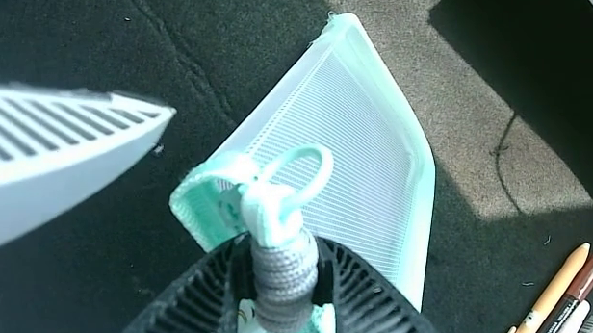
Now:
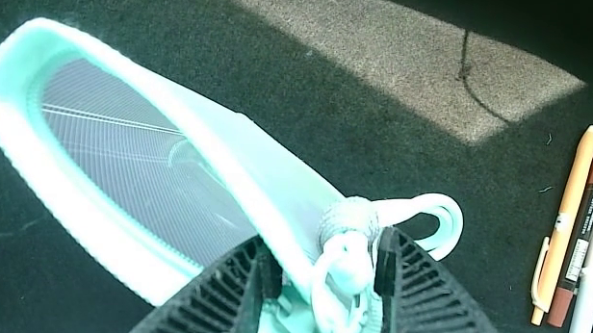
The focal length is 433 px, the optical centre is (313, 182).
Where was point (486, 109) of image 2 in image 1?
[505, 191]
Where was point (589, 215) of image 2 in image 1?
[557, 321]
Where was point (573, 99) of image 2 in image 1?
[579, 213]
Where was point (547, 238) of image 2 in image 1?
[514, 328]
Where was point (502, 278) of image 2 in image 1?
out of view
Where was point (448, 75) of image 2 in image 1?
[484, 146]
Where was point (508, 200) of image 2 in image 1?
[493, 281]
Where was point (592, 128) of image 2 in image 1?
[586, 245]
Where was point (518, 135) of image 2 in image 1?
[523, 226]
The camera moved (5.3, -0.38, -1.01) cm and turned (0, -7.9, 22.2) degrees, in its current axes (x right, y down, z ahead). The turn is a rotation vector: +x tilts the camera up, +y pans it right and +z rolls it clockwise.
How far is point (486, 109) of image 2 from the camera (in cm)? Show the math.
Match in image 1: (505, 191)
Lens distortion: small
Corrected for the turn = (505, 191) rotated by (0, 7.9, -22.2) degrees = (568, 101)
Parallax in x = 568 - 486 = 82 px
Pixels from centre = 568 - 313 = 255 px
Depth = (focal length * move right - pixels from centre * move ahead) / parallax = (433 * 5.3 - 255 * (-1.01)) / 82 = (2294.9 - (-257.55)) / 82 = 2552.45 / 82 = 31.1 cm
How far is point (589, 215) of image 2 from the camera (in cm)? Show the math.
Match in image 1: (557, 321)
Lens distortion: small
Corrected for the turn = (557, 321) rotated by (0, 7.9, -22.2) degrees = (681, 210)
Parallax in x = 681 - 589 = 92 px
Pixels from centre = 681 - 313 = 368 px
Depth = (focal length * move right - pixels from centre * move ahead) / parallax = (433 * 5.3 - 368 * (-1.01)) / 92 = (2294.9 - (-371.68)) / 92 = 2666.58 / 92 = 29.0 cm
